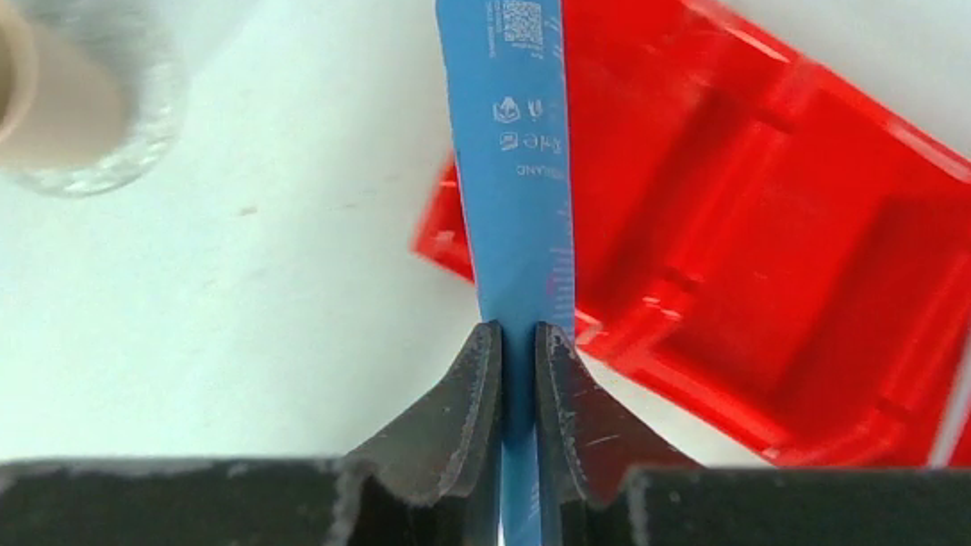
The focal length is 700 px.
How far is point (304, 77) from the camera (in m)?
0.399
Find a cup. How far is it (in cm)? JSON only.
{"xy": [31, 104], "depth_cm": 29.0}
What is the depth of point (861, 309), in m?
0.385
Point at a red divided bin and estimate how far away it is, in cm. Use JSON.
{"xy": [789, 252], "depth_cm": 41.2}
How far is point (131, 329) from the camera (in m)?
0.398
